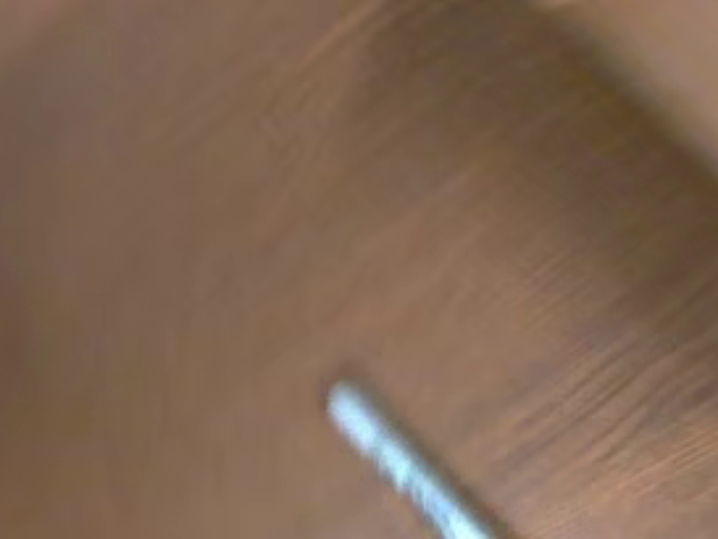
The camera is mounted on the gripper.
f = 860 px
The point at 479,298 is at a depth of 31.8 cm.
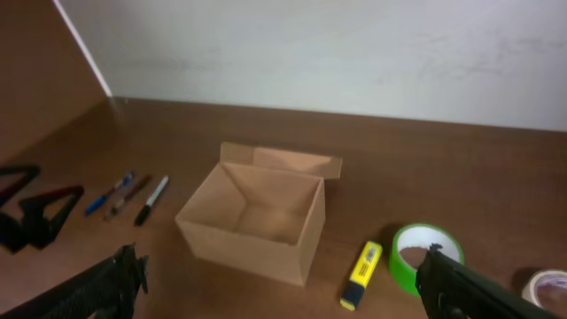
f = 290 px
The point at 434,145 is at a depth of 63.3 cm.
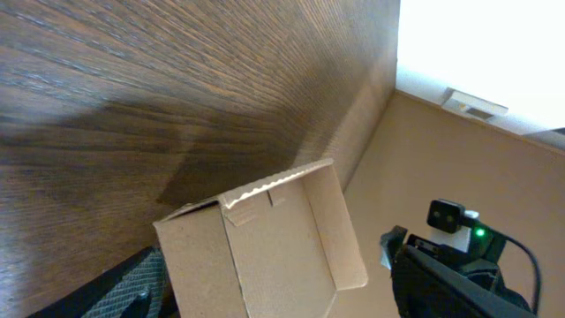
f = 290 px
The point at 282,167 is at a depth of 27.6 cm.
